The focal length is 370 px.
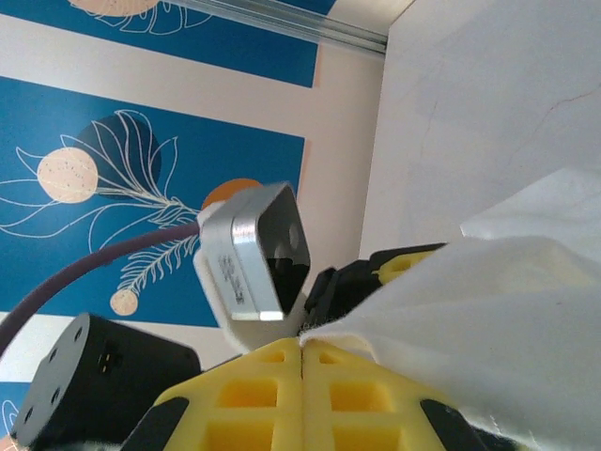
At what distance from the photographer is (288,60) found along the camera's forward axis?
0.770 m

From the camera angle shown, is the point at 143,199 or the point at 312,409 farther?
the point at 143,199

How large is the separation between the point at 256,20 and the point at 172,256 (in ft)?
1.657

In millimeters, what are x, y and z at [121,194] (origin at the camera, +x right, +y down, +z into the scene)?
(-334, -59, 693)

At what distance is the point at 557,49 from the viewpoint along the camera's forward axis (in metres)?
0.361

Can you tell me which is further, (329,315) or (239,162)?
(239,162)

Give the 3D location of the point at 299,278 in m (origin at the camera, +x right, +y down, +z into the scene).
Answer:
(0.000, 0.023, 0.161)

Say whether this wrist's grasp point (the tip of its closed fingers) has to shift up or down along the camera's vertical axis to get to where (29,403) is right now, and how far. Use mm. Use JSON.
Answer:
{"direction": "down", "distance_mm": 47}

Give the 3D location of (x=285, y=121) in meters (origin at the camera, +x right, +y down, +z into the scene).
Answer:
(-0.027, -0.216, 0.769)

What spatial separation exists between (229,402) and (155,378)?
11.1cm

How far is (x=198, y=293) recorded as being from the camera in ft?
2.390

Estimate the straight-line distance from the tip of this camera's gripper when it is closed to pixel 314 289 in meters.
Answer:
0.102

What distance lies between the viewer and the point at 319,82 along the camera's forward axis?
30.94 inches

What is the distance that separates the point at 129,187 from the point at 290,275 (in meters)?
0.637

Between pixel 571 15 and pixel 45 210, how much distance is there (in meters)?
0.804

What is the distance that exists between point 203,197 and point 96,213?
0.197 meters

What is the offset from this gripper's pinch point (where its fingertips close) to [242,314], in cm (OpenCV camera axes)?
(-2.3, 0.1, 5.1)

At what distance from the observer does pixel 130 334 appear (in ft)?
0.556

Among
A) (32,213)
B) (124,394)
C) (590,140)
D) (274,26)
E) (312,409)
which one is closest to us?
(312,409)

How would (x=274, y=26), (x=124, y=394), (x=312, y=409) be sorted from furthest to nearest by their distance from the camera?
1. (x=274, y=26)
2. (x=124, y=394)
3. (x=312, y=409)

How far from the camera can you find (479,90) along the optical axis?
46.1 cm

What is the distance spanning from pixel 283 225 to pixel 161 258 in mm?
623

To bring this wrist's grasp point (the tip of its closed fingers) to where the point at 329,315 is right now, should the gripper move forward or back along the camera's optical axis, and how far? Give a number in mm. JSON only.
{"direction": "forward", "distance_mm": 70}

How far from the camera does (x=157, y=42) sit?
2.311 ft

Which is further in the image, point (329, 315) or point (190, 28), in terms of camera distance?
point (190, 28)

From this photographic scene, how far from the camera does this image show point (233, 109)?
742mm

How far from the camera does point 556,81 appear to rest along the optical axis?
0.356 meters
